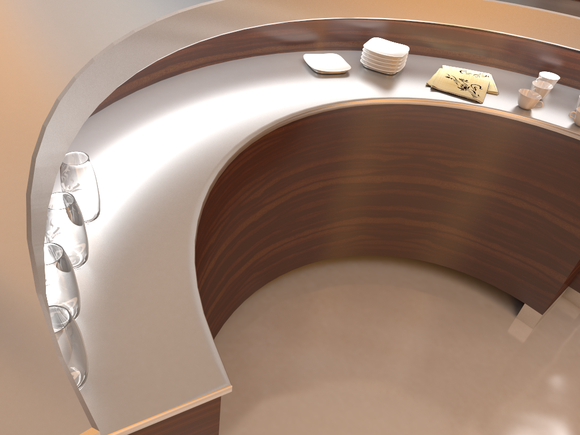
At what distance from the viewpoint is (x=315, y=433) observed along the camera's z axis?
62.7 inches

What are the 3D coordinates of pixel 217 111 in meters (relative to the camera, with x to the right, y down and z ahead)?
(-0.21, -0.30, 1.44)

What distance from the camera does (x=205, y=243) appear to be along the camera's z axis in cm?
132

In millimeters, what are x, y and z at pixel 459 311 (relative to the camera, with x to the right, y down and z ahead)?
(697, 386, 2071)

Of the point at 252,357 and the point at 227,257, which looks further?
the point at 252,357

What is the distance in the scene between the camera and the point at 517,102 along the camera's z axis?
5.73ft

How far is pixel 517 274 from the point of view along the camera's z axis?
199 cm

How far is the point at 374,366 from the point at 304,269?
52 cm

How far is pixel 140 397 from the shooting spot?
2.43 ft

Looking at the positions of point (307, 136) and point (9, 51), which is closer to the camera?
point (9, 51)

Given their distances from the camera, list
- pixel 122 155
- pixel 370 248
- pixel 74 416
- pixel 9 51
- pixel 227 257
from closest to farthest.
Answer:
pixel 74 416, pixel 9 51, pixel 122 155, pixel 227 257, pixel 370 248

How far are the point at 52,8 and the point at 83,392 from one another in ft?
2.85

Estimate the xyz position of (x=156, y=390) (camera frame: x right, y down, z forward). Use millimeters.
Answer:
(-201, 259, 753)

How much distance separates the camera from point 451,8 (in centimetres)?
170

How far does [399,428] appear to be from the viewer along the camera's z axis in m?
1.64

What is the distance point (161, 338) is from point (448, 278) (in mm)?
1666

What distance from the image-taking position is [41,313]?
50cm

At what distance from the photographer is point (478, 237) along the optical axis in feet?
6.57

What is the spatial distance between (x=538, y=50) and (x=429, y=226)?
0.78 m

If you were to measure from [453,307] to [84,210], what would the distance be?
1.59 metres

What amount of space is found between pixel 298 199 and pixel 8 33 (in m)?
1.01

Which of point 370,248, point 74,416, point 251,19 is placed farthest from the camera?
point 370,248

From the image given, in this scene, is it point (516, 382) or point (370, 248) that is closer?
point (516, 382)
